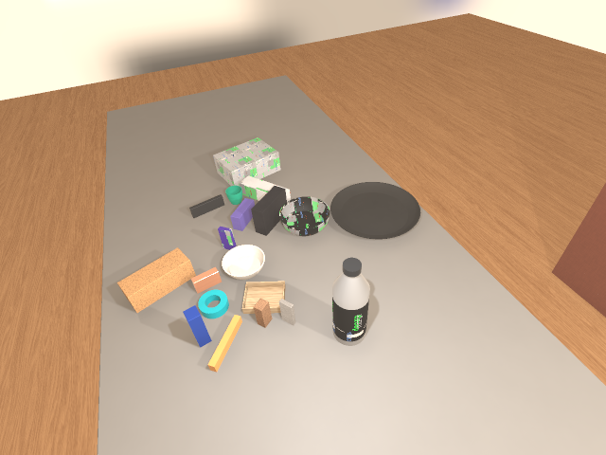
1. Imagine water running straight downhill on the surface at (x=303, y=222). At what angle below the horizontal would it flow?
~0°.
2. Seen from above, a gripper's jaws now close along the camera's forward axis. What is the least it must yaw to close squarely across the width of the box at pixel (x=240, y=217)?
~68°.
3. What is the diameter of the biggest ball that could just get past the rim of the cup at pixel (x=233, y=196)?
~41 mm.
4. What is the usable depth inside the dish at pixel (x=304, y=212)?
~35 mm.
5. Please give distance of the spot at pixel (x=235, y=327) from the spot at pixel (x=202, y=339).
~64 mm.
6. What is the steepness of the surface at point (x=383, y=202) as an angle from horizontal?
~0°.
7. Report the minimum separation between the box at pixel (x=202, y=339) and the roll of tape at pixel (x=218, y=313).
~29 mm.
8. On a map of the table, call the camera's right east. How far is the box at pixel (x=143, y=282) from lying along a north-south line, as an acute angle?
~50°.
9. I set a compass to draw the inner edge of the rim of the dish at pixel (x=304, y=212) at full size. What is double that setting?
~121 mm.
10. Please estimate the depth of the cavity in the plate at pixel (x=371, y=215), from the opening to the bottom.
~16 mm.
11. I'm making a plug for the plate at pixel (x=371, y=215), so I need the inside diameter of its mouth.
~223 mm.
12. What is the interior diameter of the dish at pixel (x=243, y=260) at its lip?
~92 mm.
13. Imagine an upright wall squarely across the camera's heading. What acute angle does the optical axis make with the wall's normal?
~42°.
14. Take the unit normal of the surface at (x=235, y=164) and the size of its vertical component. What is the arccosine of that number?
~2°.
